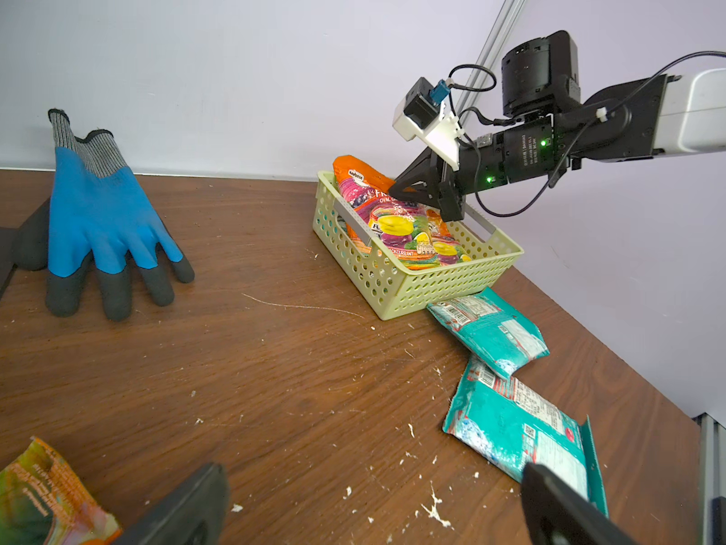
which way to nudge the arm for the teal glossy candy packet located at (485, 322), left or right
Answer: right
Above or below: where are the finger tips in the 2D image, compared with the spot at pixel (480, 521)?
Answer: above
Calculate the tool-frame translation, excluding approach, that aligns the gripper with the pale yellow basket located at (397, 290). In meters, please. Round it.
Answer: right by 0.03 meters; down by 0.07 meters
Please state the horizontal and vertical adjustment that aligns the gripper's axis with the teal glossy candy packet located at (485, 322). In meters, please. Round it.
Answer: right by 0.16 meters; down by 0.13 meters
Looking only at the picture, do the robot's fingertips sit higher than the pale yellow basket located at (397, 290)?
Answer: no
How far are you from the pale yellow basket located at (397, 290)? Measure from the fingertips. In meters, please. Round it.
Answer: 0.26 meters
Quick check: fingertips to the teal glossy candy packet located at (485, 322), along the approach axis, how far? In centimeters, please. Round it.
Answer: 30 centimeters
